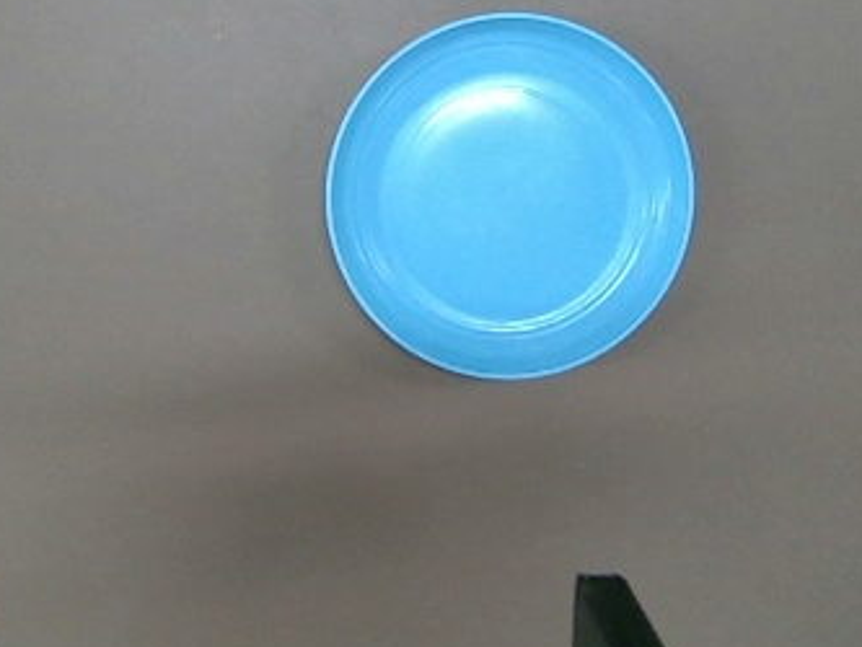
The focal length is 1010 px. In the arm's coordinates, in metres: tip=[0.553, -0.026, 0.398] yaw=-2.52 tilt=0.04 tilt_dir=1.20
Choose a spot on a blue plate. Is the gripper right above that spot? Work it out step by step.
Blue plate: at (511, 166)
Going straight down, the gripper lands at: (351, 254)
Gap right in the picture ≈ 0.089 m
Gap up in the picture ≈ 0.045 m
Picture right, in the arm's axes = (cos(yaw), sin(yaw)) = (cos(-2.52), sin(-2.52)) = (-0.813, -0.582)
Picture up, in the arm's axes = (-sin(yaw), cos(yaw)) = (0.582, -0.813)
Move = gap right * picture right + gap up * picture up = 0.089 * (-0.813, -0.582) + 0.045 * (0.582, -0.813) = (-0.046, -0.088) m
Target = tip + move = (0.553, -0.026) + (-0.046, -0.088) = (0.507, -0.114) m
Distance to move = sqrt((-0.046)^2 + (-0.088)^2) = 0.099 m
Lined up (within 0.02 m)? 0.099 >= 0.02, so no
